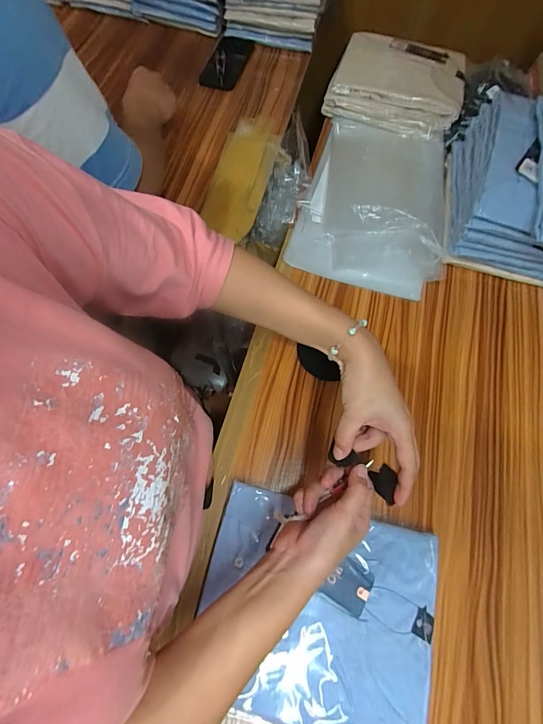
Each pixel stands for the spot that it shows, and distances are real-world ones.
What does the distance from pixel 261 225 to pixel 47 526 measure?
58.5 cm

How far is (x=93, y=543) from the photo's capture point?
210mm

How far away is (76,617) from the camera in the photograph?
196mm

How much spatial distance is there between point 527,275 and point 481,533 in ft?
1.323

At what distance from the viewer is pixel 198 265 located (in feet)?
1.138

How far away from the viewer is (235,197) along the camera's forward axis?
0.669 metres

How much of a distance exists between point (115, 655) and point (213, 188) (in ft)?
2.275

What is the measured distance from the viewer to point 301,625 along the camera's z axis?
1.363 feet

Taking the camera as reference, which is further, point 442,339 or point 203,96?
point 203,96

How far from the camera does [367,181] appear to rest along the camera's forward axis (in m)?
0.641

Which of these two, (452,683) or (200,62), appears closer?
(452,683)

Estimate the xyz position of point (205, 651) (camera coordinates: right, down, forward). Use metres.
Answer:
(-0.051, 0.217, 0.296)

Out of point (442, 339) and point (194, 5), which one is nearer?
point (442, 339)

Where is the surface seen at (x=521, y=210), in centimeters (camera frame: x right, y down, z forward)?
(34.8, -21.6, 50.4)

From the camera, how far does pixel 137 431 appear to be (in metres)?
0.227

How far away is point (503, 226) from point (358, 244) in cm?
20.4

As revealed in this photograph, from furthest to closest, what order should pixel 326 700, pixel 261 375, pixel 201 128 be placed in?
pixel 201 128
pixel 261 375
pixel 326 700

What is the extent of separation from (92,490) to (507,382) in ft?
1.906

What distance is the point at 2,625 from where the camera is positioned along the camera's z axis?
169 mm

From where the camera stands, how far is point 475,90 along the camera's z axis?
2.287ft

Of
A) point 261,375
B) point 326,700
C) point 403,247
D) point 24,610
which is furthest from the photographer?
point 403,247

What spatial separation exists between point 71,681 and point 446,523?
0.440 metres

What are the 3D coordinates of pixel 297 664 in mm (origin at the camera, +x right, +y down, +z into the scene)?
(27, 312, 411)
